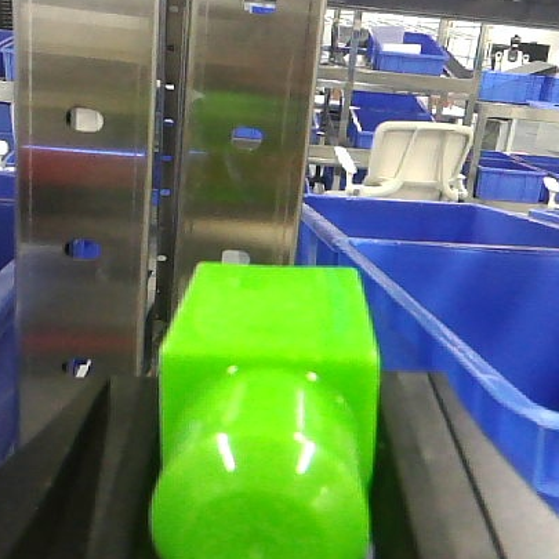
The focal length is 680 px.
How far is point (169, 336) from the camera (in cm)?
10.2
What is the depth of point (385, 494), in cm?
9.4
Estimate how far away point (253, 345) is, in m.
0.099
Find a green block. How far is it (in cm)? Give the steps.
Position in the image: (269, 358)
Endpoints: (161, 421), (374, 433)
Size in pixels = √((374 - 161)² + (433 - 421)²) = 213 px
True size ≈ 3.1 cm
Distance from the camera = focal length · true size / size in pixels = 680 · 3.1 / 213 = 9.9 cm
